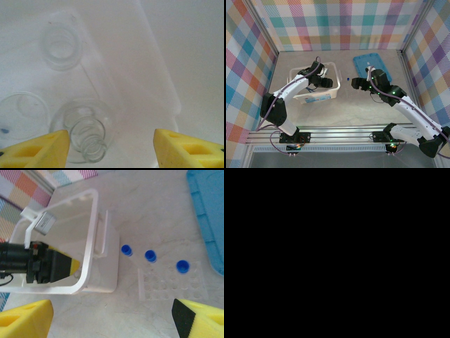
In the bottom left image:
lateral correction for the white tub at (91, 240) = left
TCP correction for the blue lid at (210, 212) = right: 0.239 metres / up: 0.019 metres
gripper advance to level with the blue lid at (210, 212) = 0.275 metres
the white tub at (91, 240) approach depth from the gripper tips = 0.175 metres
